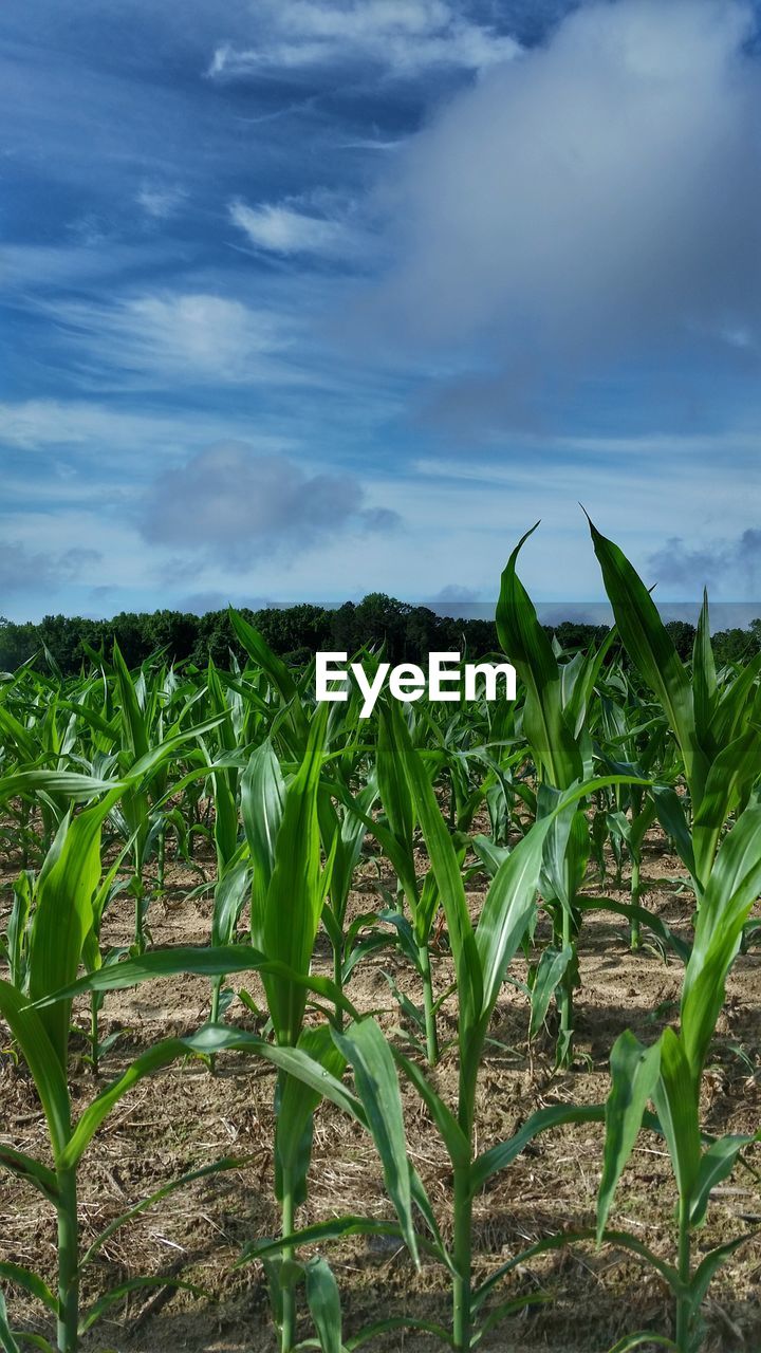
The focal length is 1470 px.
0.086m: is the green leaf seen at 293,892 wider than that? No
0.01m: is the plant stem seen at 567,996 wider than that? Yes
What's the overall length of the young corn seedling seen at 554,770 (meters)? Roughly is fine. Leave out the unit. 0.73
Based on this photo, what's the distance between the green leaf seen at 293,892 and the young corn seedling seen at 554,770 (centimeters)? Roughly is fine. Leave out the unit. 63
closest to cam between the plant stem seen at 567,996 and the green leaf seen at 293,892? green leaf
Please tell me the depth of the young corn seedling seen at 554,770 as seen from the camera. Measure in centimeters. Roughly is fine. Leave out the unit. 204
